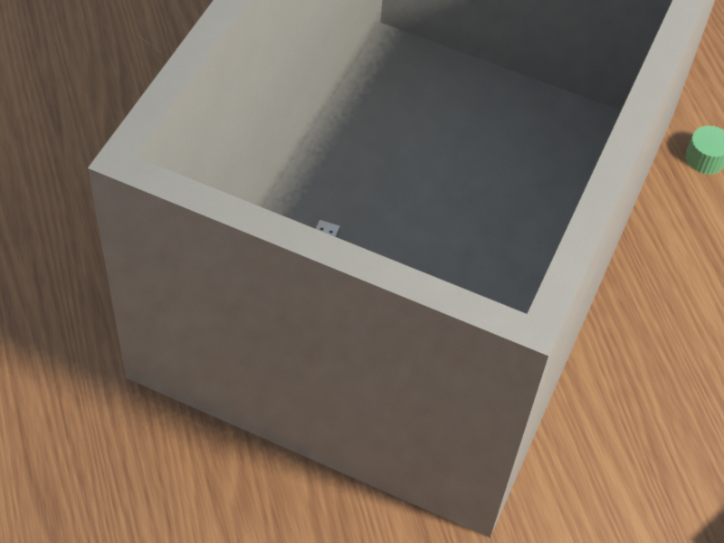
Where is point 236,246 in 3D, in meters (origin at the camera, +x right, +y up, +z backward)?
(-0.051, 0.010, -0.550)

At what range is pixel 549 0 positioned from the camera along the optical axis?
76.7 cm

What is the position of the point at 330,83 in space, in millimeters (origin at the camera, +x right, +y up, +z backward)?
(-18, 109, -788)

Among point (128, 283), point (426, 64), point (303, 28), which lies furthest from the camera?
point (426, 64)

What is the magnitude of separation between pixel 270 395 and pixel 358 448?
49 mm

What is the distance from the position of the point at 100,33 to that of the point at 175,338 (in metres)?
0.269

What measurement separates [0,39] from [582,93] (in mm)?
351

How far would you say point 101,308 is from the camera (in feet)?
2.348

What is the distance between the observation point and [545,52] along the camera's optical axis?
79.9 cm

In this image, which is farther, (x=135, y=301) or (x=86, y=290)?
(x=86, y=290)

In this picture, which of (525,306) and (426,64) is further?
(426,64)

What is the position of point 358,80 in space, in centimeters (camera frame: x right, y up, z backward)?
(-0.2, 11.4, -81.2)

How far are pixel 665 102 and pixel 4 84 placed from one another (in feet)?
1.275

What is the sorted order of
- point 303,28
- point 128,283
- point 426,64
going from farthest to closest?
point 426,64, point 303,28, point 128,283

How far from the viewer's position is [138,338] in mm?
653

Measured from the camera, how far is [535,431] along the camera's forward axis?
674mm

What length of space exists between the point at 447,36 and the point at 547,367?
1.095ft

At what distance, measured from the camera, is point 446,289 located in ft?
1.734

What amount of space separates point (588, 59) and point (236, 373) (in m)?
0.298

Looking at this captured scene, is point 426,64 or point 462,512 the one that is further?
point 426,64

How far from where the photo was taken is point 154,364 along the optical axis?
66.6 cm

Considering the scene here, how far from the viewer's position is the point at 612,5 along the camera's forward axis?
2.464 feet

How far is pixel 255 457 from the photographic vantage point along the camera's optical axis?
671 millimetres
